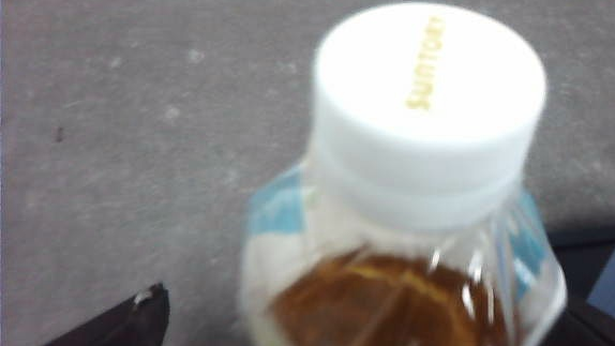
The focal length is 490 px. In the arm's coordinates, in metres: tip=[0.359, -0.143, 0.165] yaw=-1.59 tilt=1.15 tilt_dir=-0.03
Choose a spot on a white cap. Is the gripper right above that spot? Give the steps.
White cap: at (429, 81)
Where the gripper would land: (354, 295)
Offset right in the image ≈ 0.020 m
Offset up in the image ≈ 0.045 m
Image right, in the arm's axes = (cos(yaw), sin(yaw)) = (cos(-1.59), sin(-1.59)) = (-0.019, -1.000)
Image up, in the arm's axes = (-sin(yaw), cos(yaw)) = (1.000, -0.019)
Move = offset right × image right + offset up × image up = 0.020 × (-0.019, -1.000) + 0.045 × (1.000, -0.019) = (0.045, -0.021) m
Goal = tip + move = (0.359, -0.143) + (0.045, -0.021) = (0.404, -0.164) m
Distance to move = √(0.045² + (-0.021)²) = 0.050 m
Lined up (within 0.02 m)? 0.050 ≥ 0.02, so no
